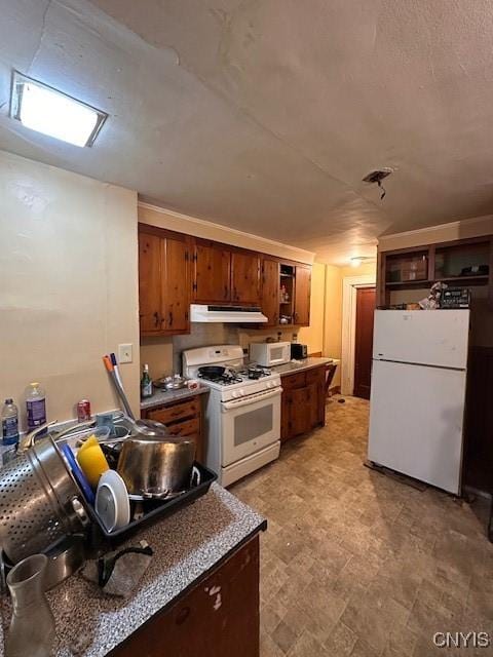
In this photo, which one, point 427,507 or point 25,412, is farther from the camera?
point 427,507

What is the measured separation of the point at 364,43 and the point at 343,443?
10.9 feet

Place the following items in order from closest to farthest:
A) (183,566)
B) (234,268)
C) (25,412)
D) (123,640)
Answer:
(123,640)
(183,566)
(25,412)
(234,268)

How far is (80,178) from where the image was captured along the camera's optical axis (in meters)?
1.71

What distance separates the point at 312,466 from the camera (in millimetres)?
2730

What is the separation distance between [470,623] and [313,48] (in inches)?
99.5

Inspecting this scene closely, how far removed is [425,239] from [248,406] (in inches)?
93.6

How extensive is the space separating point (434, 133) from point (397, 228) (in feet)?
5.10

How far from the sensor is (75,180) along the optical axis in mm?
1691

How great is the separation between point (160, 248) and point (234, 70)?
1.49 metres

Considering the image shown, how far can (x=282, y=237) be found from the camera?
3.10 m

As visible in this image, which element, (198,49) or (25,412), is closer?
(198,49)

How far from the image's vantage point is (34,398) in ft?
5.12

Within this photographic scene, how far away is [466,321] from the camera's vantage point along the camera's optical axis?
2117 mm

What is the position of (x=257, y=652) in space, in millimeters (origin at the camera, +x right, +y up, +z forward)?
(35, -1038, 883)

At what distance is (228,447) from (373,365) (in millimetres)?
1555

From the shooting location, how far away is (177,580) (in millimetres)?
665

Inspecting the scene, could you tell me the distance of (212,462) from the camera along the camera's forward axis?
242cm

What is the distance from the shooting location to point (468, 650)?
1.25 m

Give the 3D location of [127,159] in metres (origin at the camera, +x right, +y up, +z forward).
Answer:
(-0.66, 0.94, 1.53)

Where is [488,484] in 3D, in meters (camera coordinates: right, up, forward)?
(2.01, -1.29, 2.29)

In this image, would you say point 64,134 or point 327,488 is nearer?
point 64,134

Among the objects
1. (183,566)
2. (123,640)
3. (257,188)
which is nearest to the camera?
(123,640)
